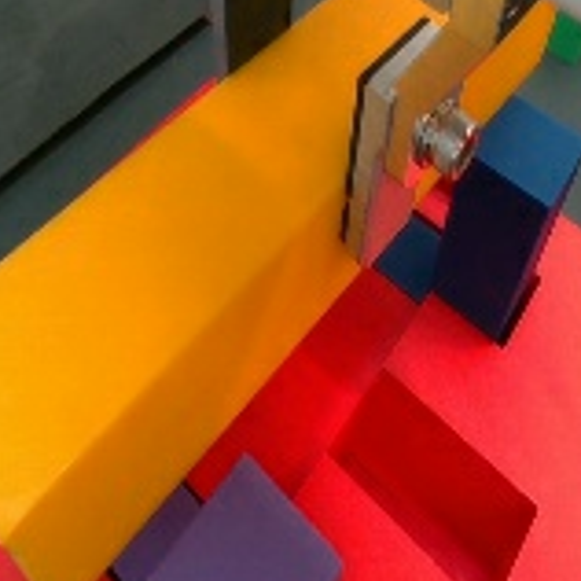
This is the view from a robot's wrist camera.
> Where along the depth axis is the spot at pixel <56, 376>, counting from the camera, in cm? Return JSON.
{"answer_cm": 10}
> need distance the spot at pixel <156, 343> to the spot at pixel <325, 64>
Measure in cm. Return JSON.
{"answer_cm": 7}
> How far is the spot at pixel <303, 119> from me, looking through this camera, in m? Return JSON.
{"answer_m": 0.13}
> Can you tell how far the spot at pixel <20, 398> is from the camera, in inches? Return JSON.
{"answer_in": 4}
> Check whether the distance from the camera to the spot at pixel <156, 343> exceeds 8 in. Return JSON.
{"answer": false}
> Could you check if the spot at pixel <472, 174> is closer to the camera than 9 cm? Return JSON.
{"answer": false}
